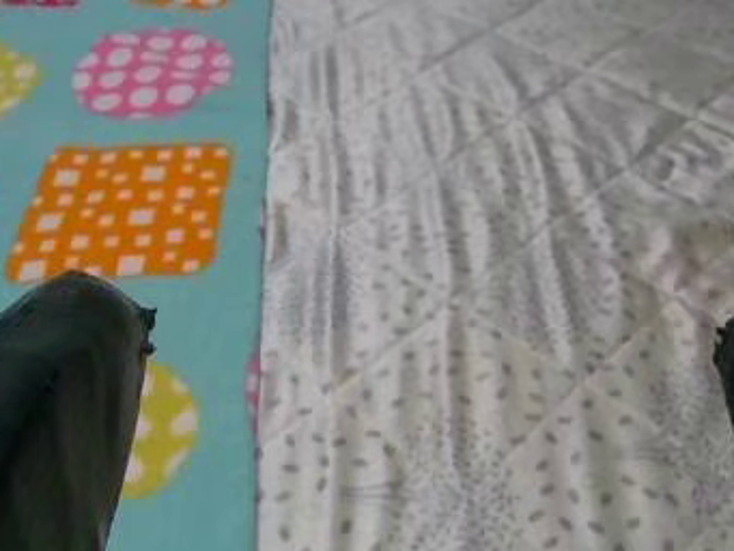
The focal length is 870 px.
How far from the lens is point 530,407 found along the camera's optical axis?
0.474 m

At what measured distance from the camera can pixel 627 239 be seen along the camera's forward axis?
57.0cm

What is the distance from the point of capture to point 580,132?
652mm

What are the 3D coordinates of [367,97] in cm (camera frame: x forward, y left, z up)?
(67.7, 0.0, 13.8)

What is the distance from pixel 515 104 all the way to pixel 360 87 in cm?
12.1

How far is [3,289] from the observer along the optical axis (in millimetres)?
528

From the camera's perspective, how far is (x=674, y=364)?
0.497m

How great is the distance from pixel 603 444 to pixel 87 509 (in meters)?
0.411

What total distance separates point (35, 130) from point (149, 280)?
19.1 centimetres

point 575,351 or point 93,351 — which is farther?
point 575,351

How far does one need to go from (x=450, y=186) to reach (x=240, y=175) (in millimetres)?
146

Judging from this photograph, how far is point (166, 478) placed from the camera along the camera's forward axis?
1.425 feet

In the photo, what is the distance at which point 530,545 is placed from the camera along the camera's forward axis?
418 mm

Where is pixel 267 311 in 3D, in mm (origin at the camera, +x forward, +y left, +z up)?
(519, 59, -21)

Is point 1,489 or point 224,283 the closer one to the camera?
point 1,489

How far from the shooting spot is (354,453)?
45.2 cm

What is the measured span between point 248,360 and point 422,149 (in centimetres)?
22.6

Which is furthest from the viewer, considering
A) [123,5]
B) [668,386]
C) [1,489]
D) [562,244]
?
[123,5]

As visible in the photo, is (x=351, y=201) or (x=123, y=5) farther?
(x=123, y=5)

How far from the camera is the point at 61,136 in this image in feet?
2.082

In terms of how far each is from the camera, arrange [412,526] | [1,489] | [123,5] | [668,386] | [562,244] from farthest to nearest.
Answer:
1. [123,5]
2. [562,244]
3. [668,386]
4. [412,526]
5. [1,489]

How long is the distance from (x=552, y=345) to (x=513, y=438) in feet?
0.231

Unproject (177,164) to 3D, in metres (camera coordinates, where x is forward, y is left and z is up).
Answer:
(0.612, 0.133, 0.078)
